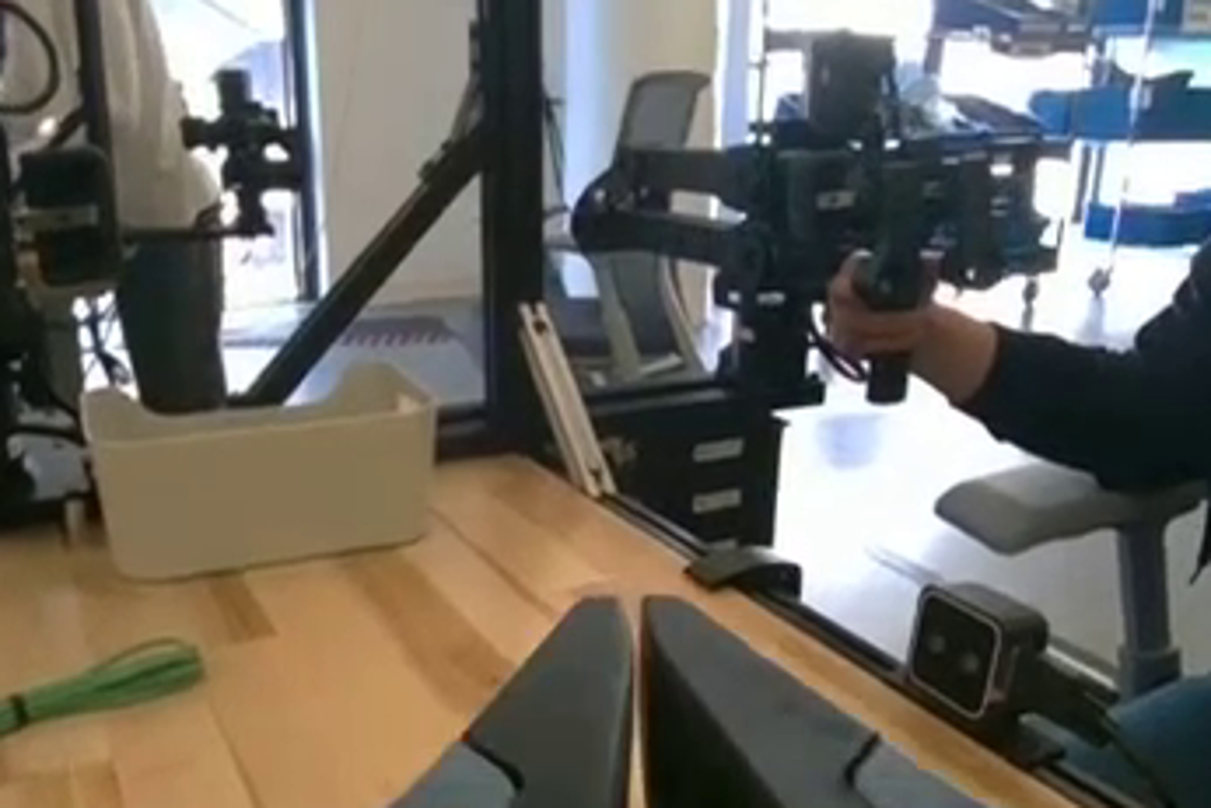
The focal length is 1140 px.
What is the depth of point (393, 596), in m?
0.604
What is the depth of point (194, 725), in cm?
48.1
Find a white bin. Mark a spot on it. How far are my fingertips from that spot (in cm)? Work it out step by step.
Where the fingertips would meet: pixel (638, 658), depth ~ 11.0 cm
White bin: pixel (239, 487), depth ~ 61.9 cm
Forward = object depth - fingertip depth = 61.9 - 11.0 = 50.9 cm
Right of the fingertips ~ -17.0 cm
Down from the fingertips ~ -0.4 cm
Distance = sqrt(forward**2 + right**2 + down**2) = sqrt(50.9**2 + (-17.0)**2 + (-0.4)**2) = 53.7 cm
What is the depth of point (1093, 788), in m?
0.427
